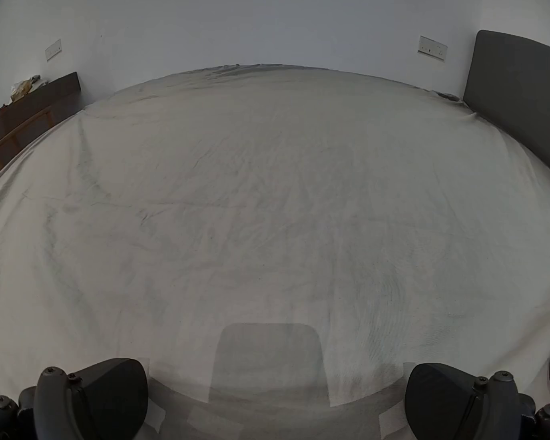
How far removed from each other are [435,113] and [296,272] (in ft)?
1.94

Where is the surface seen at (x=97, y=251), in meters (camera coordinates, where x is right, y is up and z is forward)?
(-0.122, -0.017, 0.125)

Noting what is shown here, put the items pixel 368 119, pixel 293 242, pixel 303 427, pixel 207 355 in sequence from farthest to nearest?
pixel 368 119 > pixel 293 242 > pixel 207 355 > pixel 303 427

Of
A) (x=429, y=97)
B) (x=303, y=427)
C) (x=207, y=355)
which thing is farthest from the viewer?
(x=429, y=97)

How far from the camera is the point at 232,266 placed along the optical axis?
11.7cm

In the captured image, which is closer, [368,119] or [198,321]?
[198,321]

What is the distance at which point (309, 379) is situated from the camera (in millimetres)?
74

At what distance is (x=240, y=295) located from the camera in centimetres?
10.4

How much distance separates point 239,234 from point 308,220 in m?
0.04

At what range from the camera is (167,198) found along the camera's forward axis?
165 mm

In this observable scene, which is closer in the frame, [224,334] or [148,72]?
[224,334]

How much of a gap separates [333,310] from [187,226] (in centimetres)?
10.2

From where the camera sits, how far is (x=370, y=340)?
0.281ft

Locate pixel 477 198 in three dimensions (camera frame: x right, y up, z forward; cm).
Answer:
(20.9, 3.0, 17.5)

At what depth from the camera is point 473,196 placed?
6.97 inches

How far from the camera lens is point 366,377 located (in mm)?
73

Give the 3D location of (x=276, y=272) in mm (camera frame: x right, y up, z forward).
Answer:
(1, -27, 114)

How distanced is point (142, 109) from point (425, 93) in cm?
106.9

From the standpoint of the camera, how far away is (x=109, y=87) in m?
0.98

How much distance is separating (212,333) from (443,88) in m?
1.49

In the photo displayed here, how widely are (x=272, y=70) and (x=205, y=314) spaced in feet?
3.03

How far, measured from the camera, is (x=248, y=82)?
21.64 inches
